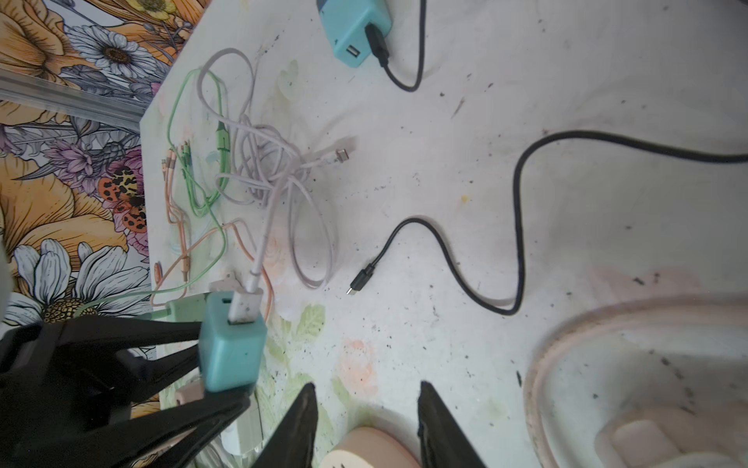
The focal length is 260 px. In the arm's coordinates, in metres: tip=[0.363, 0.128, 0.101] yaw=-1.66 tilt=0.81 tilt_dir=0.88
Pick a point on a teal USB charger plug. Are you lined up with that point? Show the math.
Teal USB charger plug: at (346, 16)
Going straight down, the gripper lands at: (457, 329)
Offset right in the picture ~ -0.065 m
Offset up in the picture ~ 0.188 m
Picture right, in the arm's axes = (cos(yaw), sin(yaw)) = (cos(-1.66), sin(-1.66)) = (-0.089, -0.996)
Picture up, in the arm's axes = (-sin(yaw), cos(yaw)) = (0.996, -0.089)
Move = offset right * picture right + offset up * picture up = -0.065 * (-0.089, -0.996) + 0.188 * (0.996, -0.089) = (0.193, 0.048) m
Target = tip + move = (0.363, 0.128) + (0.193, 0.048) = (0.556, 0.176) m
Length of the move = sqrt(0.193**2 + 0.048**2) = 0.199 m
Lined up (within 0.02 m)? 0.199 >= 0.02, so no
